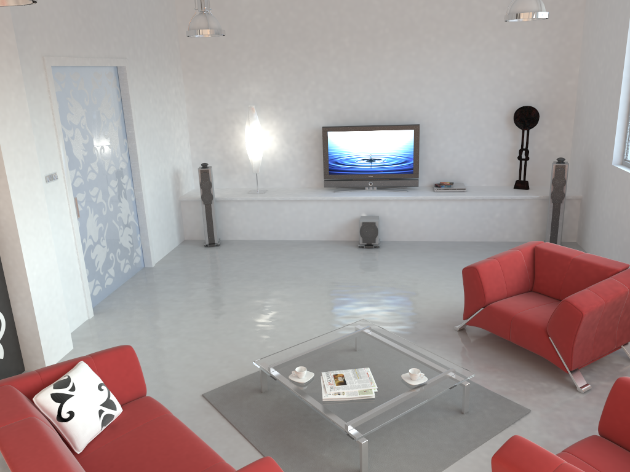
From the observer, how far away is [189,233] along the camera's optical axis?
8.08m

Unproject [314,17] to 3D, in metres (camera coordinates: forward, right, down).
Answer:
(7.52, 0.00, -3.01)

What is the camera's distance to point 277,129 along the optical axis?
805 cm

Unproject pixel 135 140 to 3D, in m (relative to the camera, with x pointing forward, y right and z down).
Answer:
(6.53, -2.15, -1.15)

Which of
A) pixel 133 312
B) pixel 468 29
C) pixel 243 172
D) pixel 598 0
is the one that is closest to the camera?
pixel 133 312

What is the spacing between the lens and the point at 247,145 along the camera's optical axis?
25.8 feet

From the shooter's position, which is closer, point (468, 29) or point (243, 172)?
point (468, 29)

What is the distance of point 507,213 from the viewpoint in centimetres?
734

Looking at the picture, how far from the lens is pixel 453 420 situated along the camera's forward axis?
374 centimetres

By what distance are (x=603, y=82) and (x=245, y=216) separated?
191 inches

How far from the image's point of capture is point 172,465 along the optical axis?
2.85 metres

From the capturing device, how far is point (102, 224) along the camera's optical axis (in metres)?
6.00

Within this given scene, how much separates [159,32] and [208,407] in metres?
5.23

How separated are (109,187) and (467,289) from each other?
403cm

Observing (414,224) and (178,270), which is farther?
(414,224)

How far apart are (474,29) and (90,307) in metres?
5.89

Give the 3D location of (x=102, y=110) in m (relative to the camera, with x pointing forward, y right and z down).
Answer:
(5.99, -2.33, -1.38)

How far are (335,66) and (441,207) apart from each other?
2.47 metres

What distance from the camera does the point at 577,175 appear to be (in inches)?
287

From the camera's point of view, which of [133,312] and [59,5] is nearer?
[59,5]

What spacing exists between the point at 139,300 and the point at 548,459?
465cm

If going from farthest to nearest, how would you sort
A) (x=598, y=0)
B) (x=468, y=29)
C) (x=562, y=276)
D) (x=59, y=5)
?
(x=468, y=29)
(x=598, y=0)
(x=59, y=5)
(x=562, y=276)

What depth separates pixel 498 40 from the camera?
287 inches
